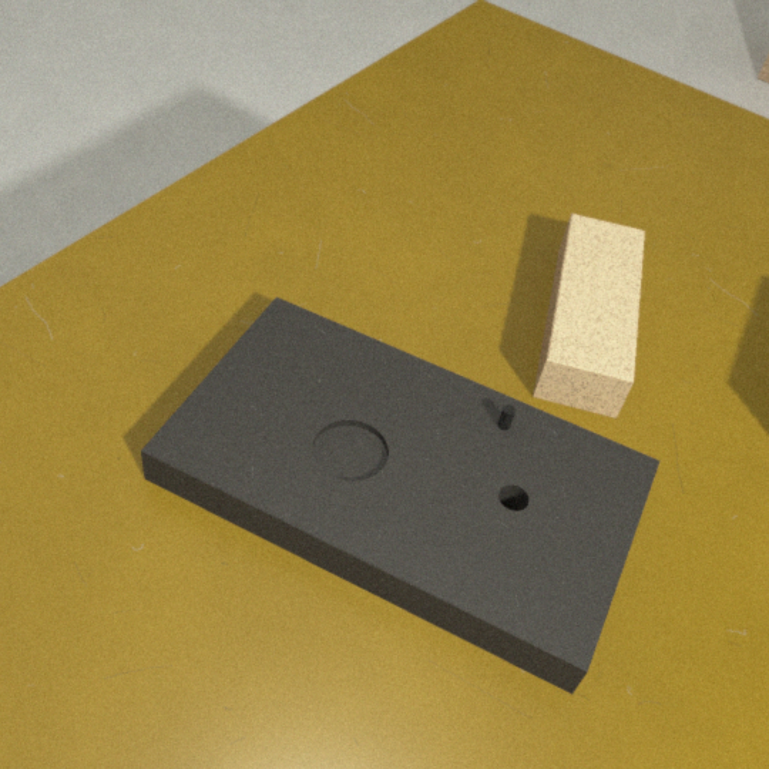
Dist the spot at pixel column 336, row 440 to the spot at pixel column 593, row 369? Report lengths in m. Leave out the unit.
0.132
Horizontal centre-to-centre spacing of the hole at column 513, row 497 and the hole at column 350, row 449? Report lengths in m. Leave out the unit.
0.075
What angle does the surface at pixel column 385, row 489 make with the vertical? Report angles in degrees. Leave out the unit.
90
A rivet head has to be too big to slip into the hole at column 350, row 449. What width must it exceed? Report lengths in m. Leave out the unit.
0.034
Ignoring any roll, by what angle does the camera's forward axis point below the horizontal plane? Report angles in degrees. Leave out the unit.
48
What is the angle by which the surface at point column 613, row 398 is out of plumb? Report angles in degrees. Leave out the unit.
0
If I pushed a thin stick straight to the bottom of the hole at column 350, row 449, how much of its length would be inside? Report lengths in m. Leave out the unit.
0.004
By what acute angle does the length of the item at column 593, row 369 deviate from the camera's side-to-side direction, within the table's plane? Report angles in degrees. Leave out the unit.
76
